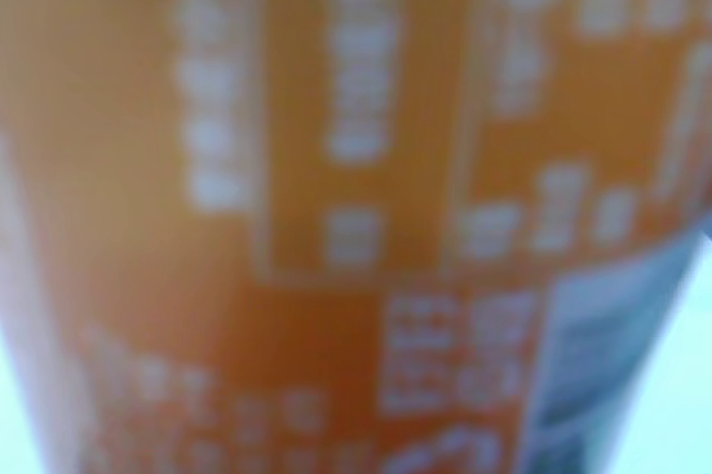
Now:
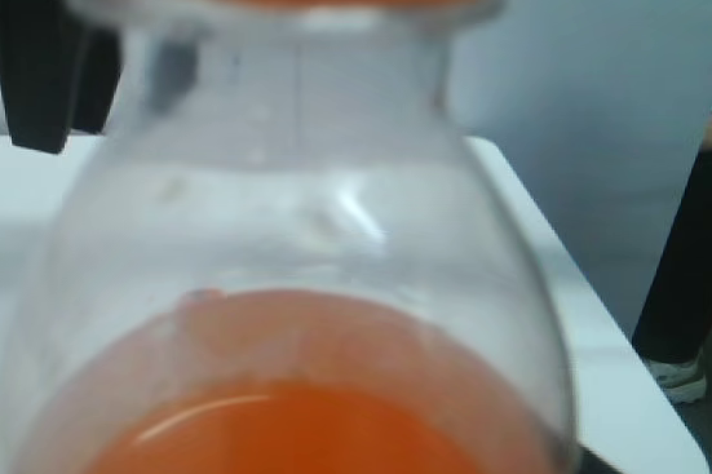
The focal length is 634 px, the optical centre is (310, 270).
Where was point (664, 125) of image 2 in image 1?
out of view
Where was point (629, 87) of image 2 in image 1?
out of view
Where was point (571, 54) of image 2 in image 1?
out of view
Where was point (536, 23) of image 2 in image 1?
out of view
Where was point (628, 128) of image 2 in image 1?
out of view
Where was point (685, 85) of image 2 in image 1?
out of view
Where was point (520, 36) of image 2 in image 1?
out of view
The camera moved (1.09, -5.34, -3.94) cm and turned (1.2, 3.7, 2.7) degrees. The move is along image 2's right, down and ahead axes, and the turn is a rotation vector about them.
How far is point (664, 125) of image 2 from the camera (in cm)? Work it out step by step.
Same point in image 1: out of view, so can't triangulate
Depth ≈ 57.9 cm
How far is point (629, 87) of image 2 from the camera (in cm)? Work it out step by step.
Same point in image 1: out of view, so can't triangulate
Depth ≈ 56.1 cm
